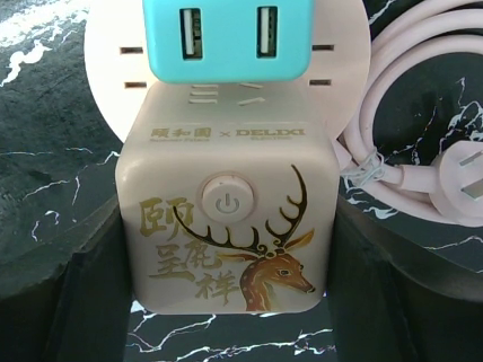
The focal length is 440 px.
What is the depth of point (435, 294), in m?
0.04
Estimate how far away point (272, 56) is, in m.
0.11
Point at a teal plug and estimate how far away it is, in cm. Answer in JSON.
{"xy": [226, 23], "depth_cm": 10.8}
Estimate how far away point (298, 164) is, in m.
0.11
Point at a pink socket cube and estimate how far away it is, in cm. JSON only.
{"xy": [228, 237], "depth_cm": 11.3}
